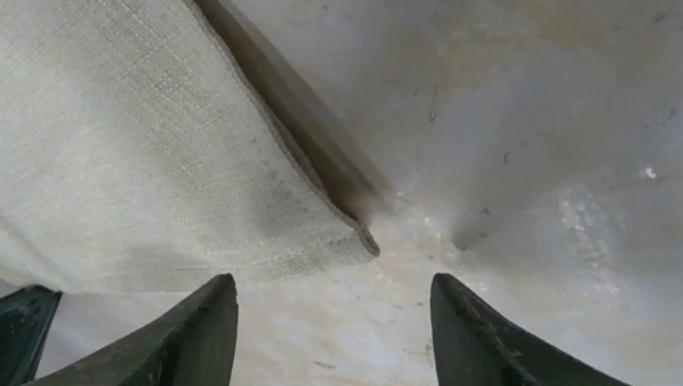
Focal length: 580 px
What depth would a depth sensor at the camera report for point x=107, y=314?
329 mm
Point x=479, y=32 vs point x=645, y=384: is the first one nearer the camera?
Yes
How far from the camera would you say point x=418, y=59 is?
106 mm
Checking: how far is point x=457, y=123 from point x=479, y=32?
22 mm
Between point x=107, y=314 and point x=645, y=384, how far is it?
278 mm
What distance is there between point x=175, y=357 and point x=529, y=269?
88 mm
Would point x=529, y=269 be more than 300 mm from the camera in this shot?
No
